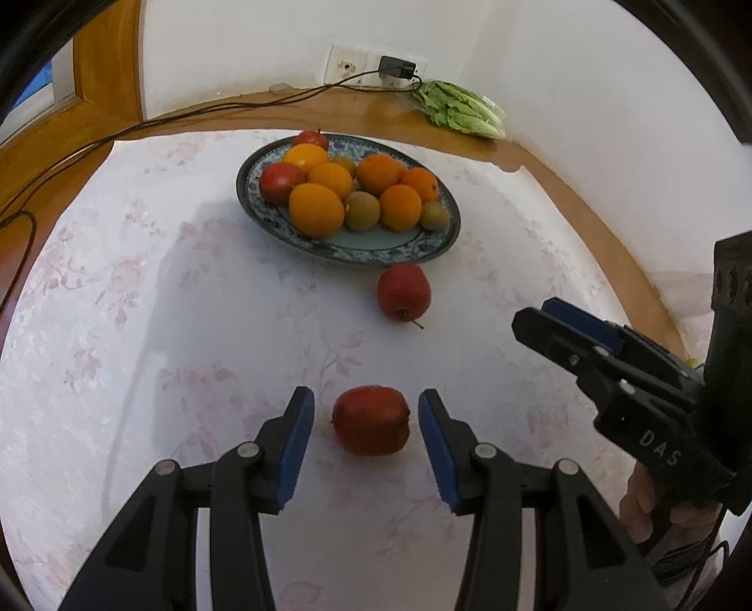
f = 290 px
Query: is the red apple too wide for a gripper opening of 21 mm? Format: JSON
Result: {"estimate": true}
Query: With the blue patterned plate seen at (357, 247) as the fixed target, is the red apple moved down or up in the image? Format: JSON
Result: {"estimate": "up"}
Query: Judging by depth from the camera, is the blue patterned plate seen at (357, 247) farther or closer than the red apple? Format: JSON
Result: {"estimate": "farther"}
